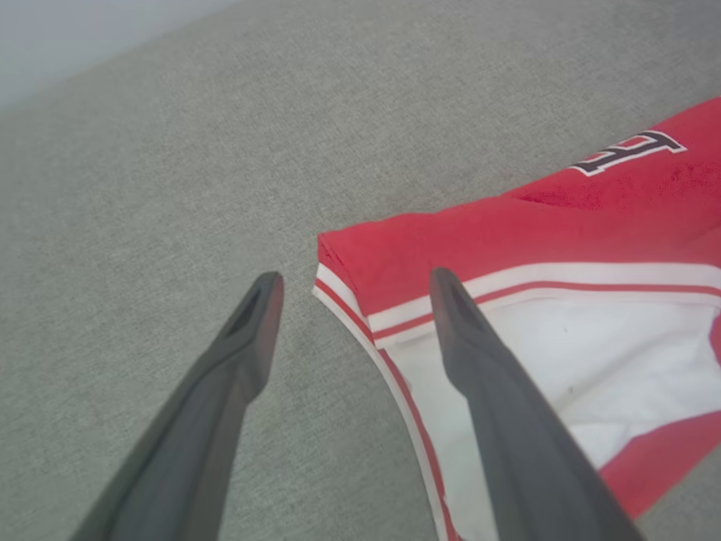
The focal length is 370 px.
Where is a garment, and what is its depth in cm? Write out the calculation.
Location: (576, 220)
Edges: (586, 158), (697, 463)
Apparent size = sqrt((697 - 586)^2 + (463 - 158)^2) = 325 px
Real size: about 16.5 cm
Depth = focal length * real size / apparent size = 370 * 16.5 / 325 = 18.8 cm
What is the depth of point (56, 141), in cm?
26.0
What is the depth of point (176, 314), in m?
0.198
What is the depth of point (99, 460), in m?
0.172
